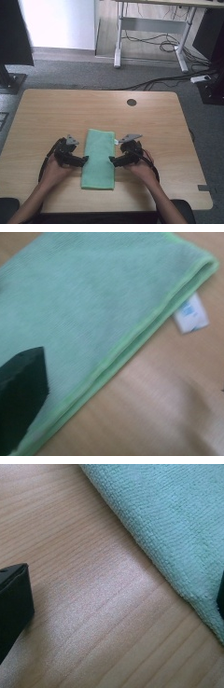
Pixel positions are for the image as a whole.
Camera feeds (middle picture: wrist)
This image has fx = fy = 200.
the white label at 192,315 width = 2.2 cm
